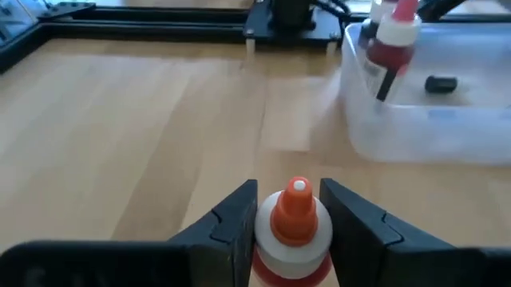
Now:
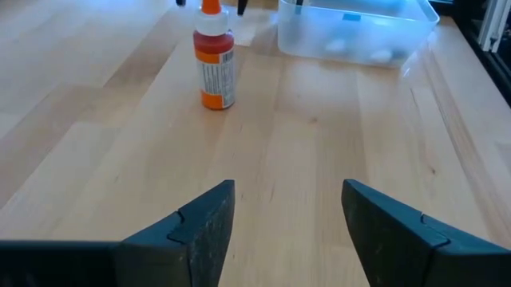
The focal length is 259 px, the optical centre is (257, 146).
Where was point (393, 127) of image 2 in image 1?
out of view
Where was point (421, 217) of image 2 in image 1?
on the gripper
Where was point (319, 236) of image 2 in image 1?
out of view
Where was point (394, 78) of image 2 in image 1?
out of view
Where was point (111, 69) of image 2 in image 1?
[107, 228]
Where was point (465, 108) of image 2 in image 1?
out of view
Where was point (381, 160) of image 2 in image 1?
out of view
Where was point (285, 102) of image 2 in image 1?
hidden
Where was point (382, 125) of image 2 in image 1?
out of view
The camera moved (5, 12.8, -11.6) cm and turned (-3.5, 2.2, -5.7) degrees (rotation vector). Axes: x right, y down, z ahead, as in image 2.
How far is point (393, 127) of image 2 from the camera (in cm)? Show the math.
Same point in image 1: out of view, so can't triangulate
Estimated depth ≈ 28.1 cm
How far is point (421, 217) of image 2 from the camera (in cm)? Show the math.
Same point in image 1: it moves with the camera, so can't triangulate
Estimated depth ≈ 7.0 cm
